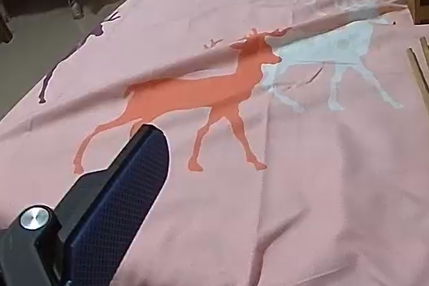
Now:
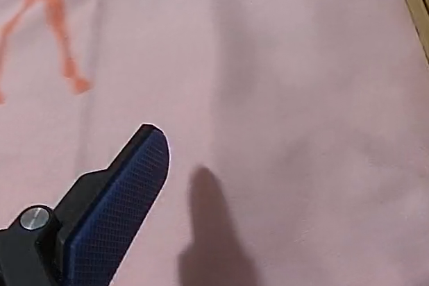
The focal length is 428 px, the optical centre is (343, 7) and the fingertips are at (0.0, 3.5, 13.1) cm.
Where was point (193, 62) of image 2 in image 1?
[328, 160]
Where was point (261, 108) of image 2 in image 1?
[363, 180]
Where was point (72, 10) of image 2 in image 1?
[248, 128]
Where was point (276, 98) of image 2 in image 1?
[370, 176]
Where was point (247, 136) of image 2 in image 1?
[356, 191]
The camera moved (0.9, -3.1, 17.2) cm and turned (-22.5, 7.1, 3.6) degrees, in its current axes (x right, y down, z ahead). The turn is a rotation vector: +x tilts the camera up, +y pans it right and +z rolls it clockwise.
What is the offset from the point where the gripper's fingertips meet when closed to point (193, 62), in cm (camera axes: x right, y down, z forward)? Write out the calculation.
Match in image 1: (328, 160)
Lens distortion: too large to triangulate
Depth ≈ 15.7 cm
Right of the camera ≈ -5.8 cm
Down from the camera ≈ 2.1 cm
Offset = (right, down, depth) - fingertips = (-5.8, 2.1, 15.7) - (0.0, 3.5, 13.1) = (-5.8, -1.4, 2.6) cm
Between the fingers? no
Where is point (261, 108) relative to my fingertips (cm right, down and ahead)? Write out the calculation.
Match in image 1: (363, 180)
Lens distortion: too large to triangulate
Depth ≈ 14.3 cm
Right of the camera = (x - centre x) × depth / focal length = (261 - 343) × 14.3 / 428 = -2.7 cm
Down from the camera = (y - centre y) × depth / focal length = (108 - 7) × 14.3 / 428 = 3.4 cm
Offset = (right, down, depth) - fingertips = (-2.7, 3.4, 14.3) - (0.0, 3.5, 13.1) = (-2.7, -0.1, 1.2) cm
Between the fingers? maybe
